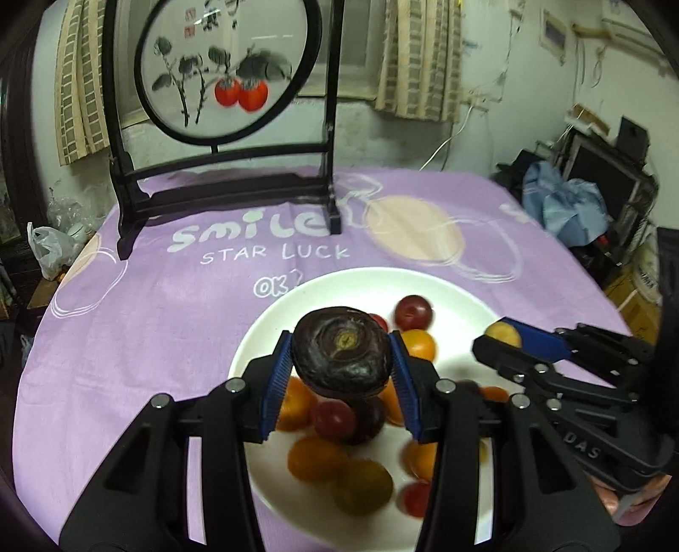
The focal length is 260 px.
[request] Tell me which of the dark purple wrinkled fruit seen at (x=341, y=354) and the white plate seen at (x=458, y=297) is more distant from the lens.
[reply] It's the white plate.
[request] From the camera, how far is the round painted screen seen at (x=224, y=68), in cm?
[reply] About 24 cm.
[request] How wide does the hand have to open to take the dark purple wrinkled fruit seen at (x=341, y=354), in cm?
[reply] Best guess: 4 cm.
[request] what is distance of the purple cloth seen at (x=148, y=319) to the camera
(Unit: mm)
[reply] Around 227 mm.
